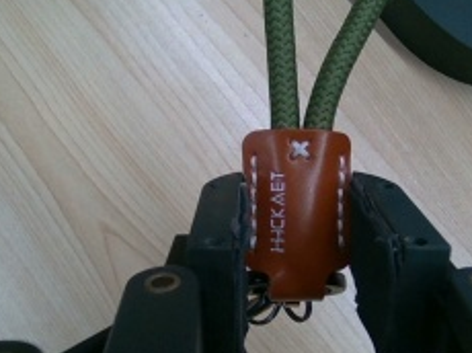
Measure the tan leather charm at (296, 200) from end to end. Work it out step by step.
Actual span ≈ 3.2 cm
Edge pixels: (296, 130), (296, 300)
Span in the image = 300 - 130 = 170 px
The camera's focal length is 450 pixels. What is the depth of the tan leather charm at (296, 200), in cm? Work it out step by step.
Depth = focal length * actual span / span in the image = 450 * 3.2 / 170 = 8.5 cm
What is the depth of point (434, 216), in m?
0.225
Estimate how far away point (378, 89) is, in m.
0.236
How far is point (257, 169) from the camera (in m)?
0.086
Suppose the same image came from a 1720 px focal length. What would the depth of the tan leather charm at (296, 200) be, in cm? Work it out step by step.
Depth = focal length * actual span / span in the image = 1720 * 3.2 / 170 = 32.4 cm
